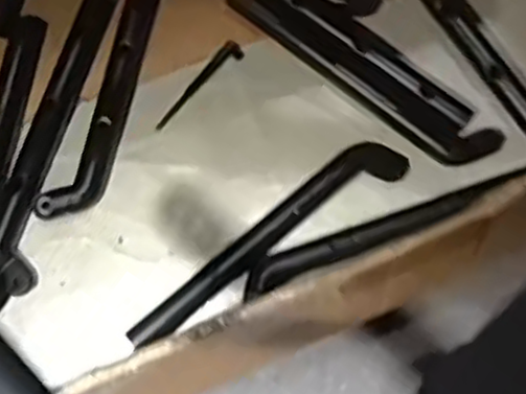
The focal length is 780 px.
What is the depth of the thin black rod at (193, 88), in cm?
63.6
